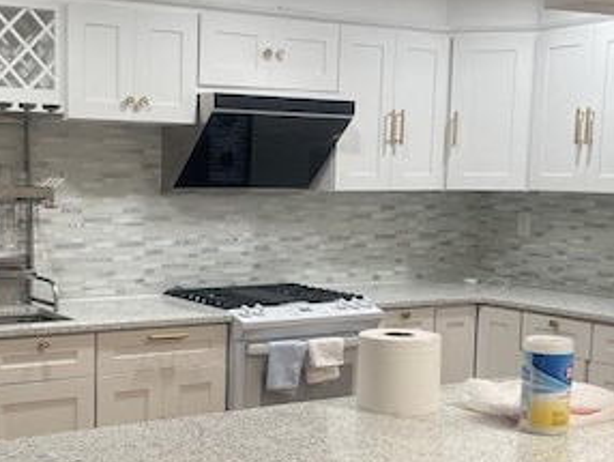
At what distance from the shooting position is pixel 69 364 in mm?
3669

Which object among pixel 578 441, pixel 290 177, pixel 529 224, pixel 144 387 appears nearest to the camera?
pixel 578 441

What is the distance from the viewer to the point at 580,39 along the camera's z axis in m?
4.76

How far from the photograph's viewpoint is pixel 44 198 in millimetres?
3907

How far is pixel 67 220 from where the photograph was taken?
167 inches

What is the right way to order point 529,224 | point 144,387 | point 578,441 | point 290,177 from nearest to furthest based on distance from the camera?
point 578,441 < point 144,387 < point 290,177 < point 529,224

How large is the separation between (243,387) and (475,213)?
210 cm

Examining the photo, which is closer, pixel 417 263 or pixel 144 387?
pixel 144 387

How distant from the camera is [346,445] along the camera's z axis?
2.03m

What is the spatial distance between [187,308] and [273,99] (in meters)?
0.95

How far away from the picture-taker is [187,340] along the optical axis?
13.0ft

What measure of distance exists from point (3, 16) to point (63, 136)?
24.7 inches

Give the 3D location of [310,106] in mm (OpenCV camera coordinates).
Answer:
(7, -532, 4481)

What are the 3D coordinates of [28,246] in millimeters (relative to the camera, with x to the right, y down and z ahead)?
(-1147, 59, 4127)

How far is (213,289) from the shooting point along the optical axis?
4.64m

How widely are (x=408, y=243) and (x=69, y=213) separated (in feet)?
6.33

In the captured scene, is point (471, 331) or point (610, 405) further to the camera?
point (471, 331)

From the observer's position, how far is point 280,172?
179 inches

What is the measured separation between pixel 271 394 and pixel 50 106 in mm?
1441

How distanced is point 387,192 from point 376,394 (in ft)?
9.81

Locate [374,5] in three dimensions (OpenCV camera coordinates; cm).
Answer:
(29, -101, 475)

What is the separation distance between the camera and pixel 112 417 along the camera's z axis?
149 inches
